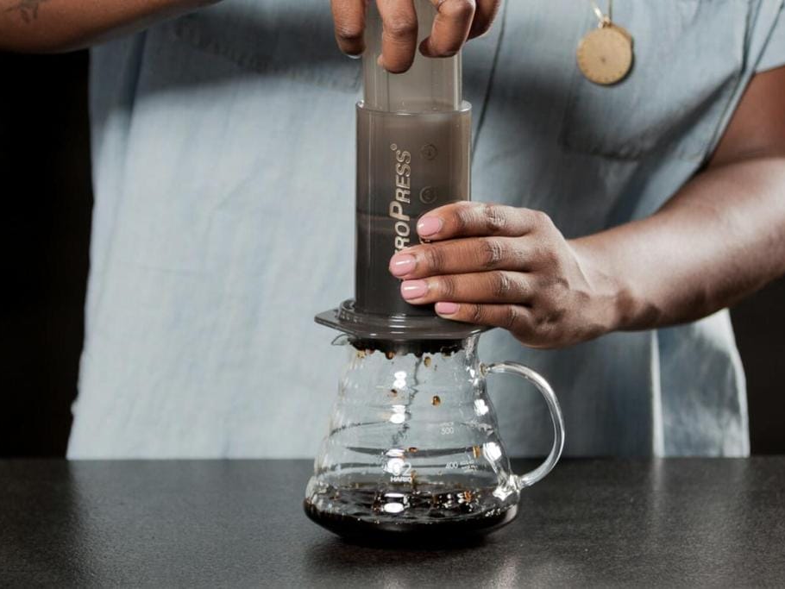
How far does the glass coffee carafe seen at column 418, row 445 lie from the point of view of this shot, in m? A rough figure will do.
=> 1.13 m.
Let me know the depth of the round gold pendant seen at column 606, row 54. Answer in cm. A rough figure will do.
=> 146 cm.
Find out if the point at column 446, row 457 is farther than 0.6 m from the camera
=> Yes.
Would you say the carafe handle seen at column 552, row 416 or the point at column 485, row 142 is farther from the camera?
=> The point at column 485, row 142.
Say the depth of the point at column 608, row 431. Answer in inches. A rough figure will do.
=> 62 in.
